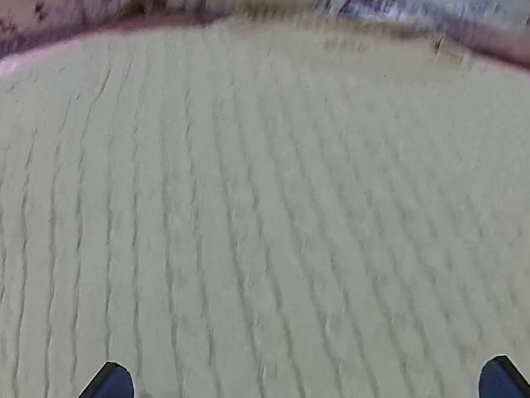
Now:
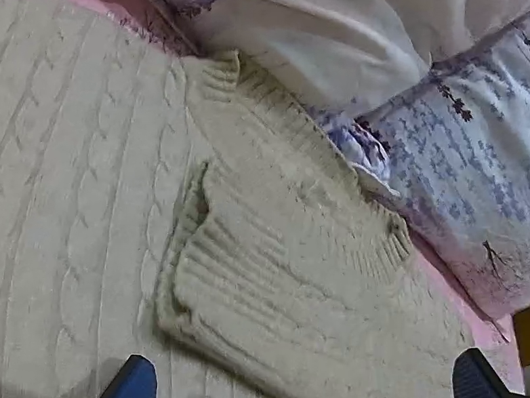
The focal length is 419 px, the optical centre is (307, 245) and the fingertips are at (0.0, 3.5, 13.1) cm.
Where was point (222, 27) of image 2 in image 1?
out of view
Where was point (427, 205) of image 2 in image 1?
[453, 19]
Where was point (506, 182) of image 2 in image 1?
out of view
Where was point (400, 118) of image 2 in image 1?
out of view
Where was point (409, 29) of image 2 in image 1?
out of view
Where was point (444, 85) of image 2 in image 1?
out of view
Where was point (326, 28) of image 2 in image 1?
out of view
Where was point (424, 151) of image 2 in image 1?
out of view
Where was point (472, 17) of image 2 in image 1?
out of view
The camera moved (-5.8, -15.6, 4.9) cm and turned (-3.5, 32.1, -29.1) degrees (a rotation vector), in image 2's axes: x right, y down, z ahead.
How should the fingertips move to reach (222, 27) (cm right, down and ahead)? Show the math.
Same point in image 1: out of view, so can't triangulate
Depth ≈ 17.9 cm
Right of the camera ≈ -4.1 cm
Down from the camera ≈ -10.5 cm
From the fingertips = (right, down, depth) − fingertips = (-4.1, -10.5, 17.9) − (0.0, 3.5, 13.1) = (-4.1, -14.0, 4.8) cm
Between the fingers? no
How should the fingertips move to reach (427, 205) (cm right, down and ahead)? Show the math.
Same point in image 1: (453, 19)
Lens distortion: too large to triangulate
Depth ≈ 31.7 cm
Right of the camera ≈ 9.4 cm
Down from the camera ≈ -3.1 cm
From the fingertips = (right, down, depth) − fingertips = (9.4, -3.1, 31.7) − (0.0, 3.5, 13.1) = (9.4, -6.6, 18.6) cm
Between the fingers? no
